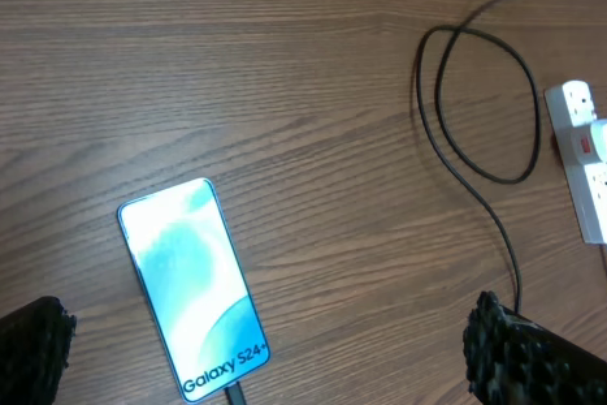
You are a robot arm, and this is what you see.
Would the phone seen at (x=173, y=223) remain out ahead of the end effector after it moves 6 inches forward? (Y/N)
=> Y.
Side offset from my fingertips to the phone seen at (x=173, y=223)?
=> To line the gripper up with the phone seen at (x=173, y=223), it needs to move 3.0 inches to the left.
